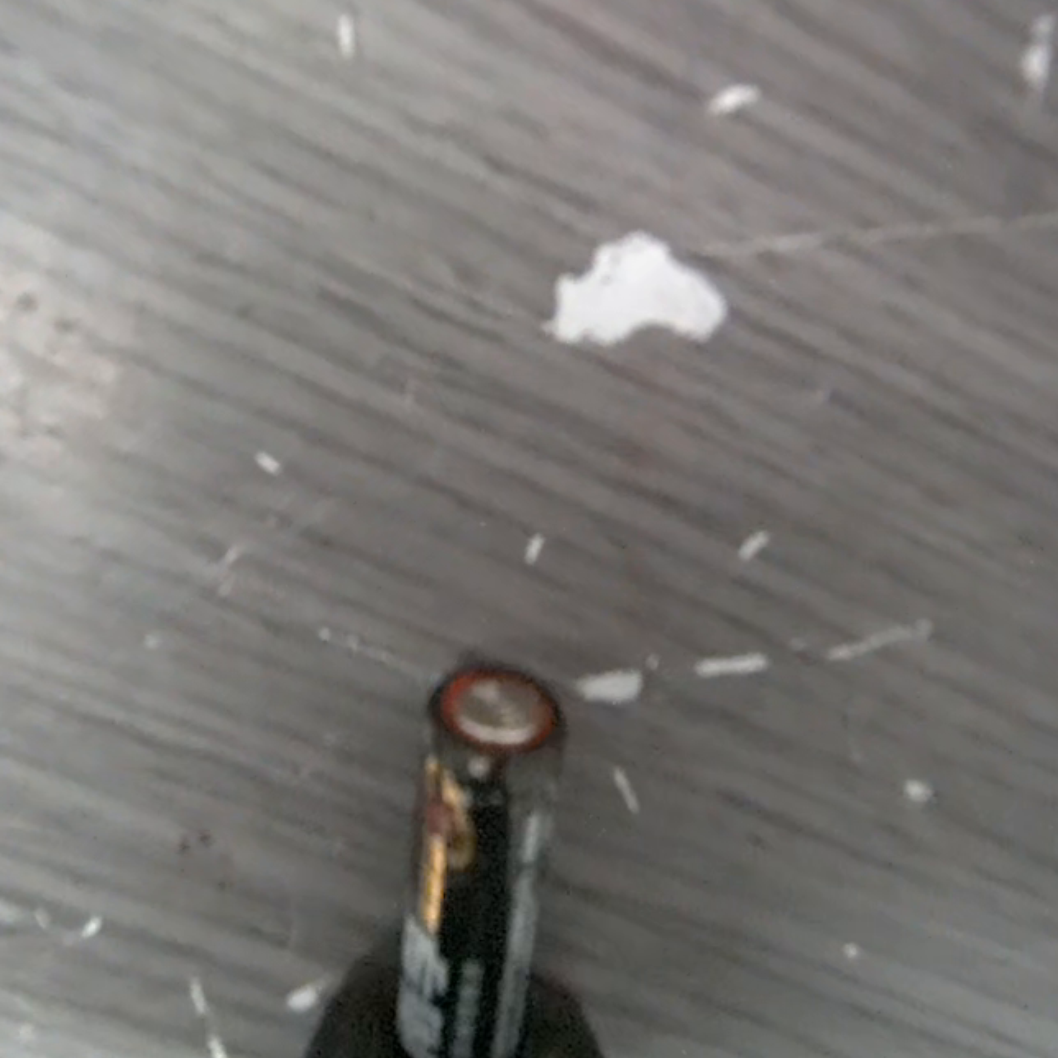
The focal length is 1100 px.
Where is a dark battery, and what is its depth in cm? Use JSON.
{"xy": [493, 761], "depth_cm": 7.8}
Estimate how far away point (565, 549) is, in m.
0.08
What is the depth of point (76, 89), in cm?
6.7
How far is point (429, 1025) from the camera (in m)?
0.09
